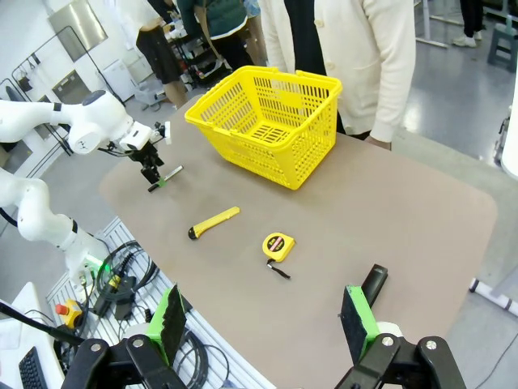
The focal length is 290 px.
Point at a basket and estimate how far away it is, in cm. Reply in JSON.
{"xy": [269, 119], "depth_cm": 90.7}
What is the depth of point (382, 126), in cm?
70.7
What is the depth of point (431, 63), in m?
2.336
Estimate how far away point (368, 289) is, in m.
0.482
